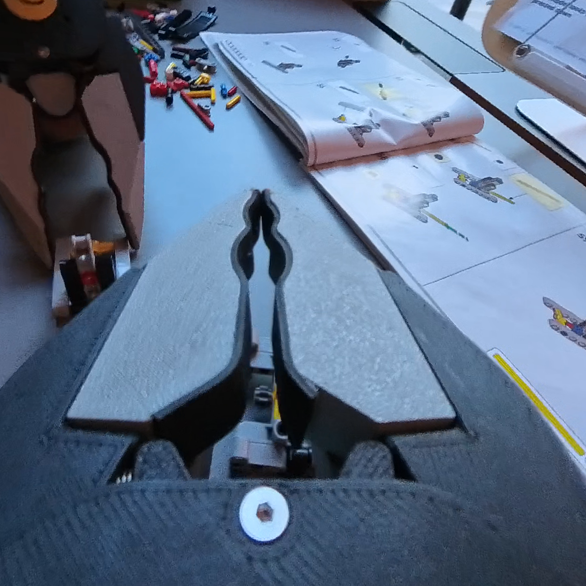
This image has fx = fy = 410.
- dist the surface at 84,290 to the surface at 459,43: 62 cm
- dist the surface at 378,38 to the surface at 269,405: 53 cm
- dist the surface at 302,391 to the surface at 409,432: 2 cm
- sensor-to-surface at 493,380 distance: 8 cm
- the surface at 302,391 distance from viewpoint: 7 cm
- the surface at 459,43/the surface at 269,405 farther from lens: the surface at 459,43
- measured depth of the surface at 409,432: 7 cm
